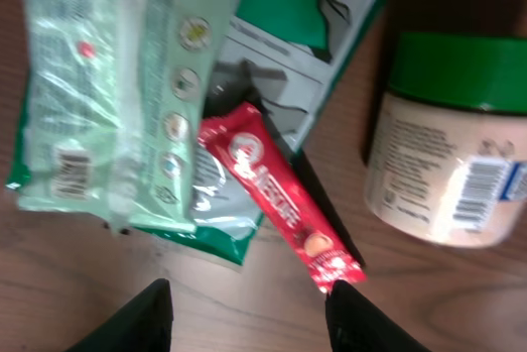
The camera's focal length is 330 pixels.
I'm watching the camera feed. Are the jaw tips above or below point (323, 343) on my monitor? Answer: The jaw tips appear above point (323, 343) in the camera image.
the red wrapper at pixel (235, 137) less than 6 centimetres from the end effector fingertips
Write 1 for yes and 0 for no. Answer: 0
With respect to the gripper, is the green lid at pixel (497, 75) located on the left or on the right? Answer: I'm going with right.
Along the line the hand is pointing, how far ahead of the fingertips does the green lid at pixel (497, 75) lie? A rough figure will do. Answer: The green lid at pixel (497, 75) is 5 centimetres ahead.
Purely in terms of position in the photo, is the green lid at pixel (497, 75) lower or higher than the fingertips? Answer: The green lid at pixel (497, 75) is higher in the photo.
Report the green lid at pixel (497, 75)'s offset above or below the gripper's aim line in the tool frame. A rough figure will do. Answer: The TCP, moving up or down in the end effector's frame to center on the green lid at pixel (497, 75), needs to go 6 centimetres up.
